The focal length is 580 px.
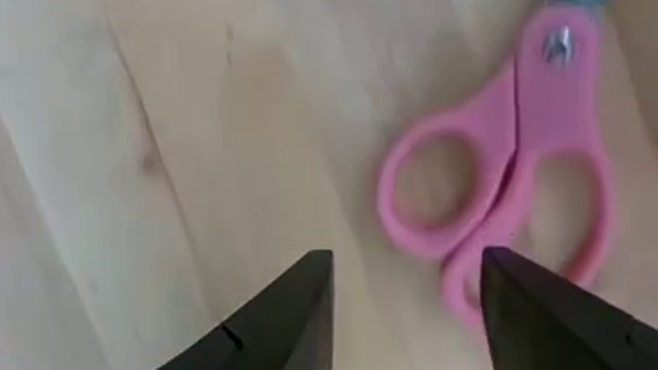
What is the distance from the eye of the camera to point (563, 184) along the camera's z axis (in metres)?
0.138

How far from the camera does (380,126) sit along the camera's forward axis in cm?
14.8

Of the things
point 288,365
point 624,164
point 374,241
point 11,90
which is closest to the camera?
point 288,365

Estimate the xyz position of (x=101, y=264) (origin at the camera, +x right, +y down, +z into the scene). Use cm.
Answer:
(-6.8, 2.4, 18.1)

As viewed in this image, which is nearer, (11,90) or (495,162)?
(495,162)

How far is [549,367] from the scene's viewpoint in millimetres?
82

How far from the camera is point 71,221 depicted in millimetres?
181

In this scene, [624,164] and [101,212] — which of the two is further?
[101,212]

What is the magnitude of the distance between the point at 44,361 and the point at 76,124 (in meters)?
0.081

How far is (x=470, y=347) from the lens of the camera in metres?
0.153

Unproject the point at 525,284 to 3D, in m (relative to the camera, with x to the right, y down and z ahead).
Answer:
(0.031, 0.016, 0.091)

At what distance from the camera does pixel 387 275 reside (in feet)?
0.510

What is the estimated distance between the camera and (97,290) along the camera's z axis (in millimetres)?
183

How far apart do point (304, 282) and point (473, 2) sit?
82mm

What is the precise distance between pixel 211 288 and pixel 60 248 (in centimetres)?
5.1

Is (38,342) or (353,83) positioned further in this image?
(38,342)

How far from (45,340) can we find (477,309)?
5.43 inches

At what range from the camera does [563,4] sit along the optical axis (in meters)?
0.127

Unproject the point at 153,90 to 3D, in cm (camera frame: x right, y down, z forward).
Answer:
(-4.8, -2.6, 16.4)

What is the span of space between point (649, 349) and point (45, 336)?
18.3cm

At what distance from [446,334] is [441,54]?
0.073m

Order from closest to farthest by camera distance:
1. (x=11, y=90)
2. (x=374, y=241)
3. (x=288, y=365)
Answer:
(x=288, y=365) < (x=374, y=241) < (x=11, y=90)

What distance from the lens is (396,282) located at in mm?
155
